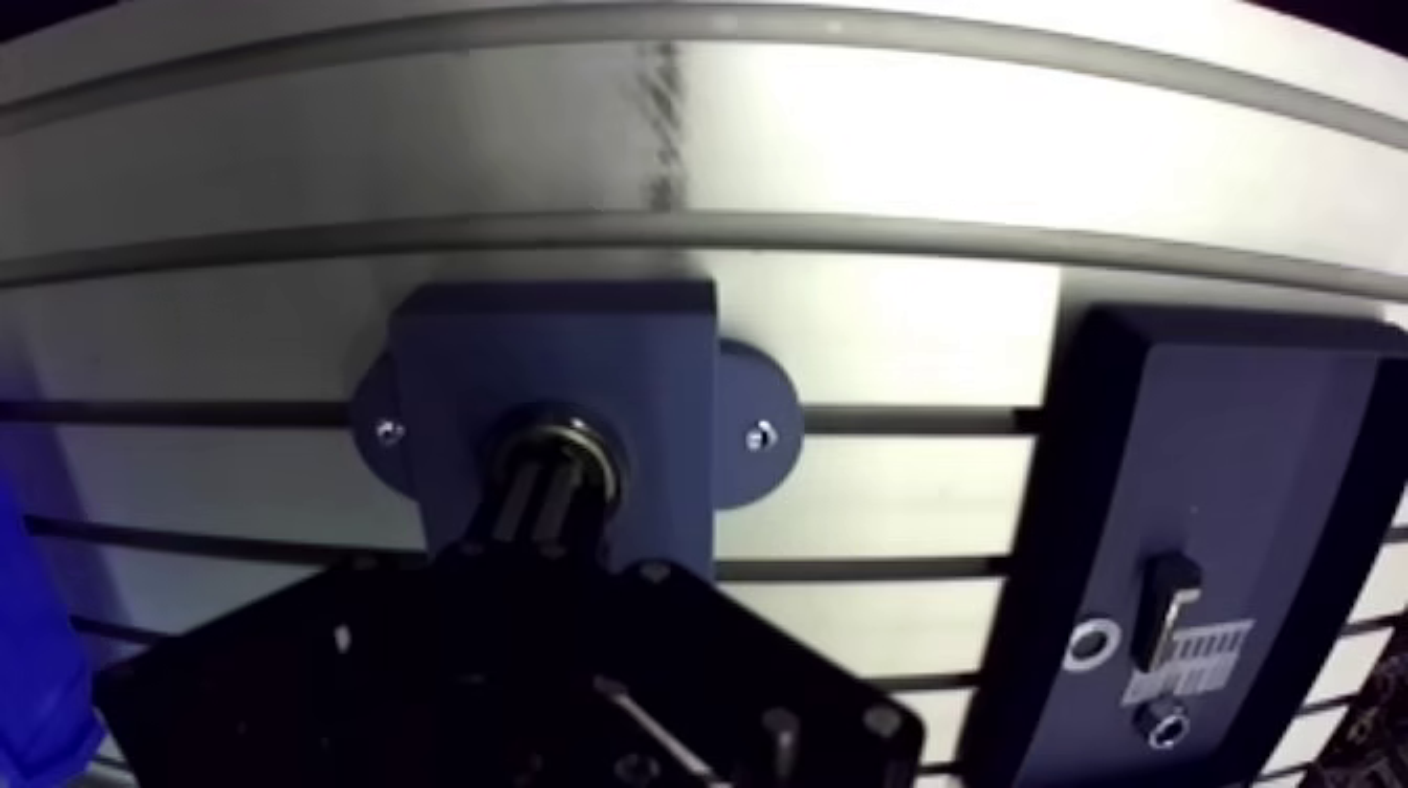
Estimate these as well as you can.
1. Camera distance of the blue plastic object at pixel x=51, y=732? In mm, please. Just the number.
229
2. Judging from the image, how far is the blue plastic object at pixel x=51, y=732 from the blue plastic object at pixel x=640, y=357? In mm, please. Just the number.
291
